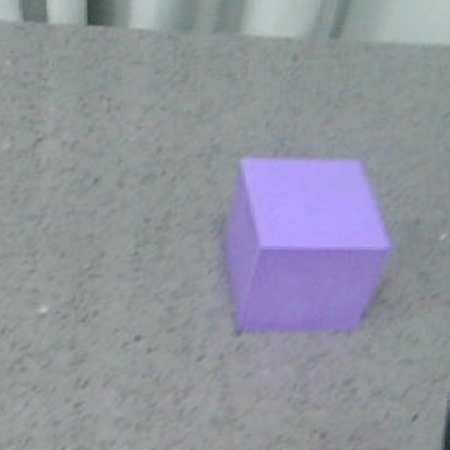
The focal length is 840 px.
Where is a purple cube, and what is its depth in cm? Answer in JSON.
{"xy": [307, 238], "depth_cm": 37.4}
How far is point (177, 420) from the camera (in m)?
0.373
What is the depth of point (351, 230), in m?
0.381
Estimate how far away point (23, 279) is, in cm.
42.0
